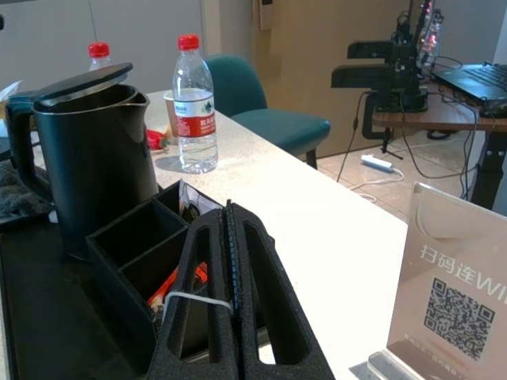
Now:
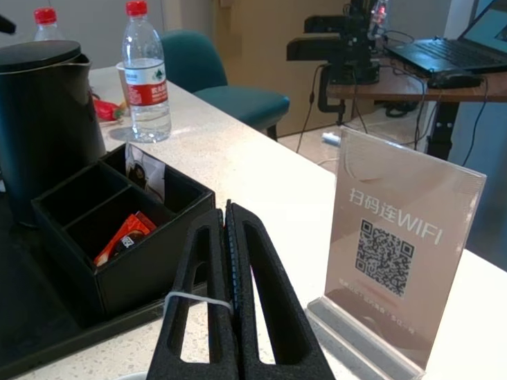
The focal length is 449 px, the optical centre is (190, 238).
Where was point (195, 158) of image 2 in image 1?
[243, 190]
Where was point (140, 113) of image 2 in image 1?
[188, 144]
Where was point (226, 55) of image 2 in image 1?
[265, 77]
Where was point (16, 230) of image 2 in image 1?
[67, 263]
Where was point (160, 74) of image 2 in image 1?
[209, 106]
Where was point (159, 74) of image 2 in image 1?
[208, 106]
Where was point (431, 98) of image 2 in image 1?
[483, 128]
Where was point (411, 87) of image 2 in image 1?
[461, 116]
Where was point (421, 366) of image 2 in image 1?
out of view
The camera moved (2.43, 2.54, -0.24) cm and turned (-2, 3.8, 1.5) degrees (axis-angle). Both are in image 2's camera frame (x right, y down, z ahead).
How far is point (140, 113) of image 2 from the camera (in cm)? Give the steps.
In image 1: (188, 144)
Lens distortion: small
Corrected for the turn = (188, 144) rotated by (2, -3.8, -1.5) degrees = (155, 128)
Shift in x = 155 - 140 = 15 px
Pixels from centre = 155 - 190 = -35 px
Depth = (focal length * move right - pixels from centre * move ahead) / shift = (449 * 2.43 - (-35) * (-0.24)) / 15 = (1091.07 - 8.4) / 15 = 1082.67 / 15 = 72.2 cm
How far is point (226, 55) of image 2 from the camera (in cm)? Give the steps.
In image 1: (265, 77)
Lens distortion: small
Corrected for the turn = (265, 77) rotated by (2, -3.8, -1.5) degrees = (231, 59)
Shift in x = 231 - 226 = 5 px, too small to triangulate
Depth ≈ 246.4 cm
